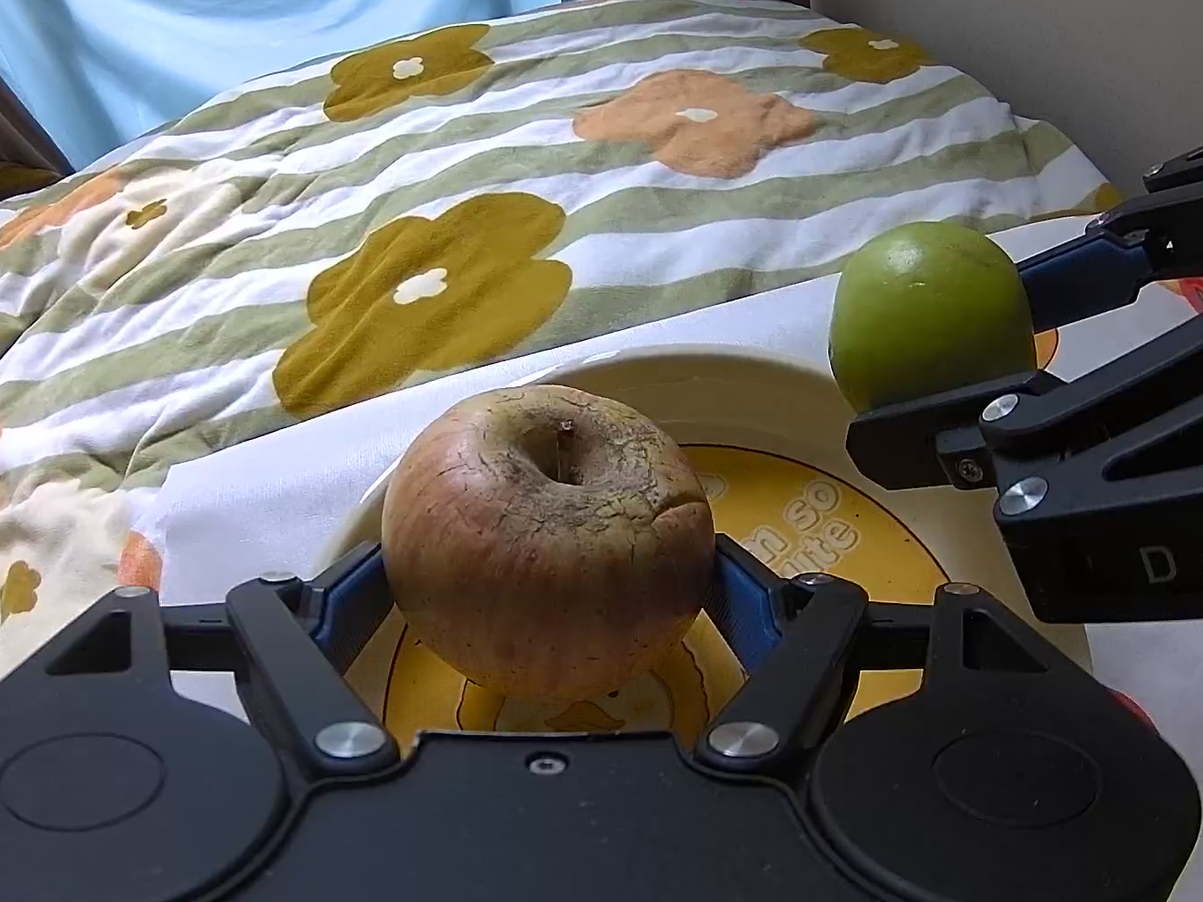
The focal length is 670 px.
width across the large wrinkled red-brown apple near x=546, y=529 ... 7cm
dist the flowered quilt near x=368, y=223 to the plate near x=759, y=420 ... 57cm
